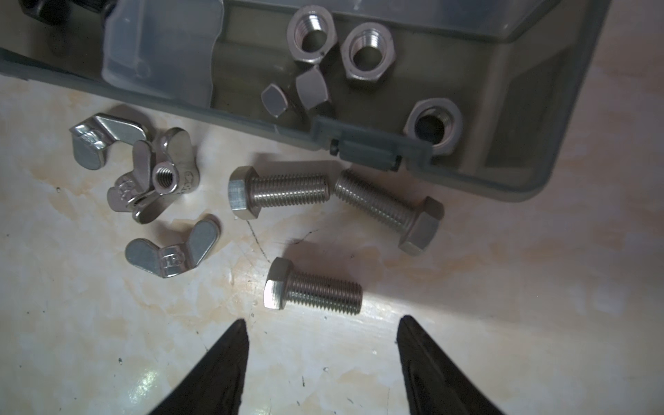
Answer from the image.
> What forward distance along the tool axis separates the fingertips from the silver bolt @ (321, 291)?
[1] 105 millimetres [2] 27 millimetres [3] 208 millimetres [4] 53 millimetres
2
